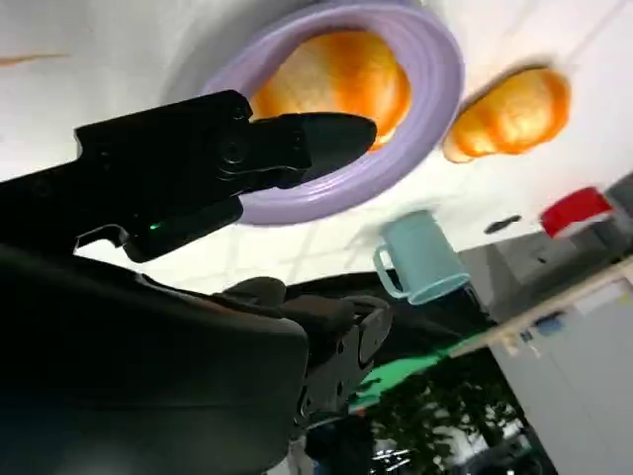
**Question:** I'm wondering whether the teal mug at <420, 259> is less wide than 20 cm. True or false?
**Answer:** True

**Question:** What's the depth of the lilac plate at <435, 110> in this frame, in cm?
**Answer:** 28.2

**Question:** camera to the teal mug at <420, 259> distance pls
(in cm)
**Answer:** 44.2

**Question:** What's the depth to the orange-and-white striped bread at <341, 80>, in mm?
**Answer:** 198

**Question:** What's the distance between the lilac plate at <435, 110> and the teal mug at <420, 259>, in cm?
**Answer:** 20.1

